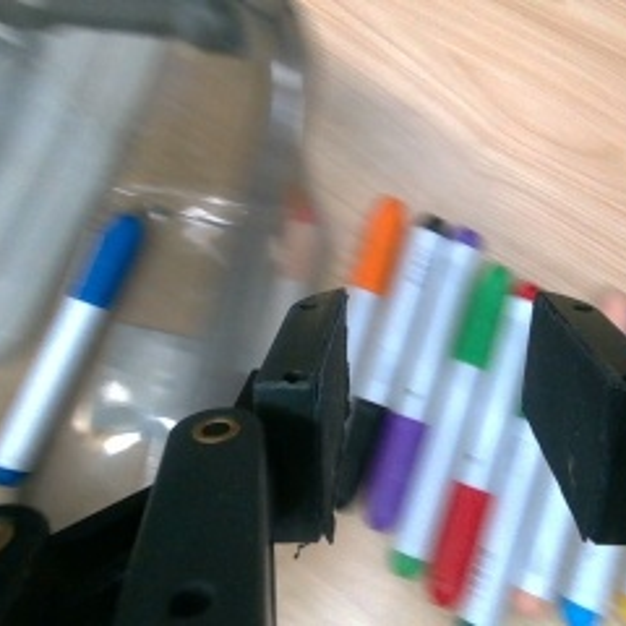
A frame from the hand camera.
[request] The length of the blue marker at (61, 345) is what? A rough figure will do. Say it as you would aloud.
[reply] Fourteen centimetres.
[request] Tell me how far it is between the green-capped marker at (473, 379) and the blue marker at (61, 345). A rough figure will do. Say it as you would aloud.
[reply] Nineteen centimetres.
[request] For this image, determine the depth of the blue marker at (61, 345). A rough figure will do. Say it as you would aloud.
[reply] Twenty-six centimetres.
